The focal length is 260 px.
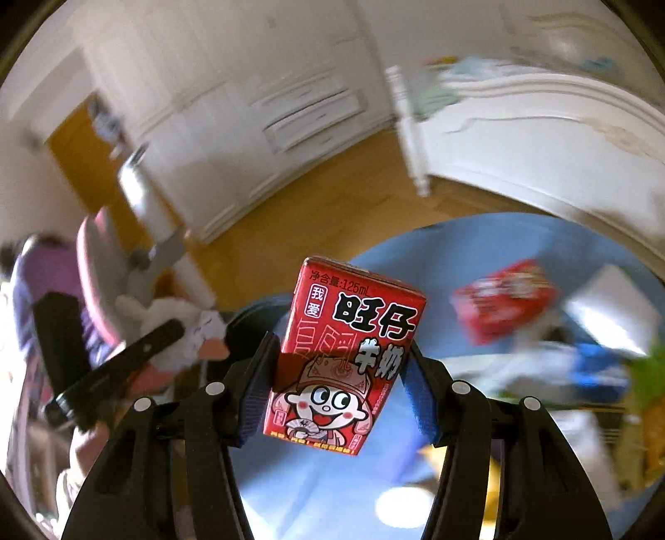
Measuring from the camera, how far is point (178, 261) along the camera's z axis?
2.201ft

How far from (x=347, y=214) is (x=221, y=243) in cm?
97.8

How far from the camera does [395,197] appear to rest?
136.8 centimetres

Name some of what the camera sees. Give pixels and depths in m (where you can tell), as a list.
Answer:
- white bed (540, 137)
- red milk carton (344, 366): 0.094 m
- counter (477, 249): 0.268 m

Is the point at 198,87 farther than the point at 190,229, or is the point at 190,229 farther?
the point at 190,229

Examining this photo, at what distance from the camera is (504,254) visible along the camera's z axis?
0.25 meters

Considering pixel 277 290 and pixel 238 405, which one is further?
pixel 277 290

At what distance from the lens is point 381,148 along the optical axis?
1883mm

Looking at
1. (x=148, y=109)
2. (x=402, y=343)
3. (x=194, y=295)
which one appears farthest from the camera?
(x=148, y=109)

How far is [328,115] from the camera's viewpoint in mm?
1884

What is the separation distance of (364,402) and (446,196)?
1357mm

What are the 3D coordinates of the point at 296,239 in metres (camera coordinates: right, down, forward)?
(-0.211, -0.217, 1.430)

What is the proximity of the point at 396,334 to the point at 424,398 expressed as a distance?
2.6 cm

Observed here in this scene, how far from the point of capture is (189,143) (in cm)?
140.8

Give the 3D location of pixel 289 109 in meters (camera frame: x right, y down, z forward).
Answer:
(-0.351, -1.327, 1.693)

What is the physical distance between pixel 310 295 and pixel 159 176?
6.264ft

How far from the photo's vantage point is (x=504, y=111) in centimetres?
61.1

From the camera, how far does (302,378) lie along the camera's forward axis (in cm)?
9.5
